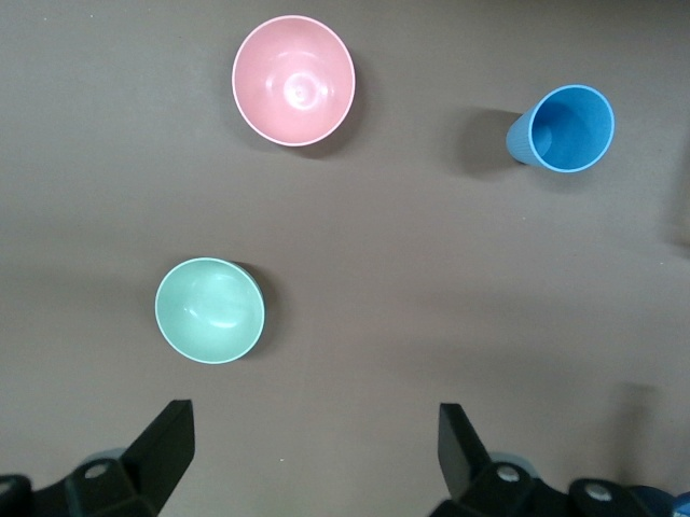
please estimate depth for the spot at pixel (437, 459)
Report lengths in millimetres.
Answer: ~592 millimeters
Compute the depth of the spot at pixel (299, 148) in camera coordinates. Report lengths in millimetres.
Answer: ~519 millimeters
Tell me which of the spot at pixel (583, 488) and the spot at pixel (415, 337) is more distant from the lens.
Answer: The spot at pixel (415, 337)
What is the distance between the camera and the spot at pixel (425, 268) in millimetres?
Answer: ~542 millimeters
How far is the spot at pixel (497, 152) from me, looking through this camera in millimetres?
Answer: ~513 millimeters
What's the range from the camera to the spot at pixel (542, 271) in millimetres?
Answer: ~538 millimeters
Q: distance between the spot at pixel (542, 271) and the spot at pixel (299, 148) in millimetres?
Answer: ~350 millimeters
